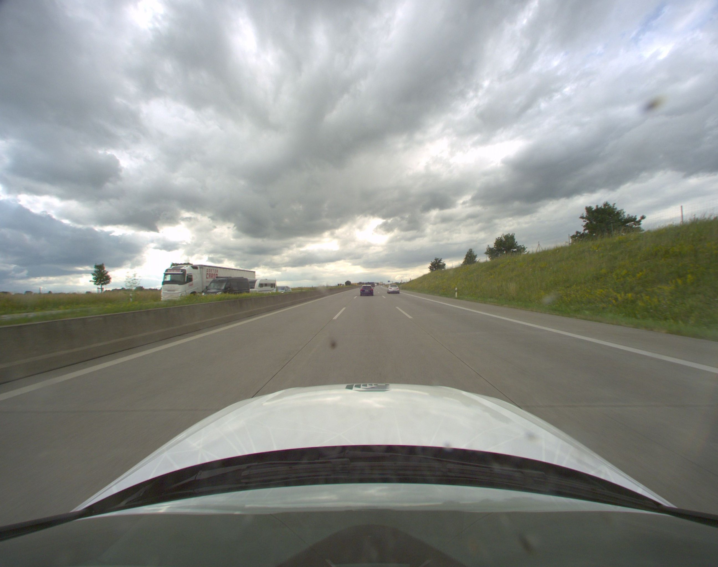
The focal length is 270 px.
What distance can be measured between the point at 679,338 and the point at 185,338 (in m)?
13.4

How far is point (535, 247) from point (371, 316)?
30.6m

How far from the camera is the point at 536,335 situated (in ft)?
25.0

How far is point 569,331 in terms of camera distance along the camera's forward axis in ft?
26.7

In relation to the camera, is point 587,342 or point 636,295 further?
point 636,295

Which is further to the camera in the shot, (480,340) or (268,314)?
(268,314)

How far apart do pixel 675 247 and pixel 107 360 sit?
24.9 meters

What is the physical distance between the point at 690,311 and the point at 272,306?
19468mm

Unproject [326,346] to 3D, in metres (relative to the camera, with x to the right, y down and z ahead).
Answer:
(-0.94, 1.59, 6.69)

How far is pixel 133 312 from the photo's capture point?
7072mm

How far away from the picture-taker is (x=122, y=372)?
4903 millimetres

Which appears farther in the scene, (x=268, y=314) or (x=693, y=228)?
(x=693, y=228)

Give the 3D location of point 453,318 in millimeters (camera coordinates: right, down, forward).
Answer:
(3831, 1560, 11492)

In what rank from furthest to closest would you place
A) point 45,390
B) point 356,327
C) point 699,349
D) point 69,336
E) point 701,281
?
point 701,281
point 356,327
point 699,349
point 69,336
point 45,390

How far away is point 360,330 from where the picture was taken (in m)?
8.85

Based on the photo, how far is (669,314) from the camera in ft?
35.4

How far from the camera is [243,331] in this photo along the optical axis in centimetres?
905

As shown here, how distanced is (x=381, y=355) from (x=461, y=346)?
83.5 inches

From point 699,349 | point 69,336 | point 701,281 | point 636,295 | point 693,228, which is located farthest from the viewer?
point 693,228

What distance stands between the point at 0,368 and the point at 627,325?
15.4 m

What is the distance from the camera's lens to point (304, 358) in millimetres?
5632

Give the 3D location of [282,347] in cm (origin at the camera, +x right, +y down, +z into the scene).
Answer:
(-200, 160, 662)

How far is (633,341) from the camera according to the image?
672 cm
